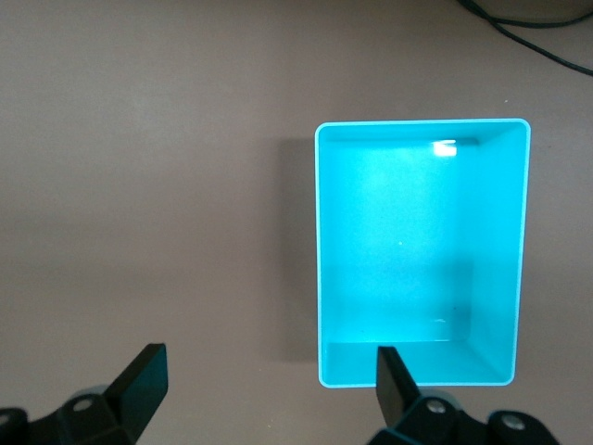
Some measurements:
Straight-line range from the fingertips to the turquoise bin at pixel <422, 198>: 0.403m.
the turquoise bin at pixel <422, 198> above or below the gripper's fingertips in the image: Above.
